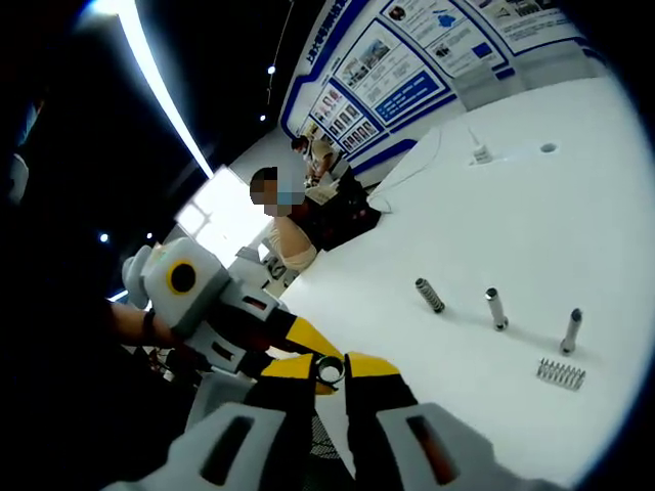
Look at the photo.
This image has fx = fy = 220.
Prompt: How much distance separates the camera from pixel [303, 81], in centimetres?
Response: 254 cm

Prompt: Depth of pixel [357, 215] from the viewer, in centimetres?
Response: 61 cm

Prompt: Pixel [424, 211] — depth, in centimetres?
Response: 44 cm

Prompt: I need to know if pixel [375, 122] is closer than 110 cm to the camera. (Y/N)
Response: N

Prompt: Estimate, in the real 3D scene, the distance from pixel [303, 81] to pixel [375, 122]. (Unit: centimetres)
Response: 136 cm

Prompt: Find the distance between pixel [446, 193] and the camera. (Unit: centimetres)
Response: 41 cm

